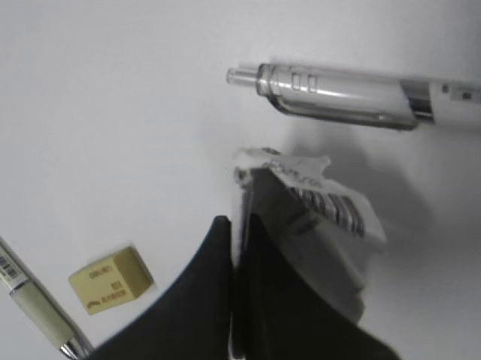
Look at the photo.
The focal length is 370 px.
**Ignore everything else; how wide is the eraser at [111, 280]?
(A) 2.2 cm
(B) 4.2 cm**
(A)

